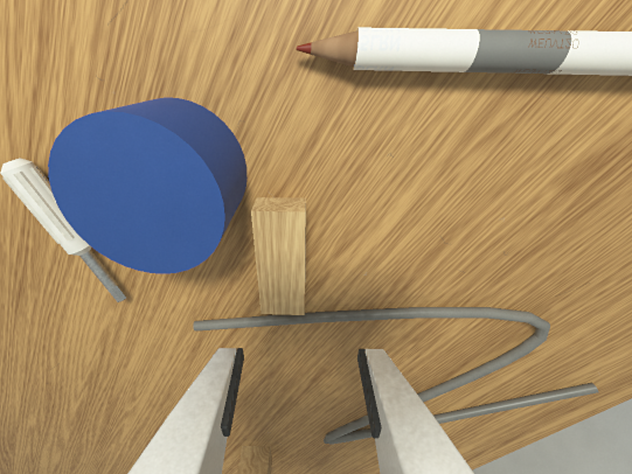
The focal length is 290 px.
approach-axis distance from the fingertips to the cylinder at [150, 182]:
0.029 m
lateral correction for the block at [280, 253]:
left by 0.009 m
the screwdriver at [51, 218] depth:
0.138 m
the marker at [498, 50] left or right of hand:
right
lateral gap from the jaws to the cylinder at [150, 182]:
left by 0.050 m
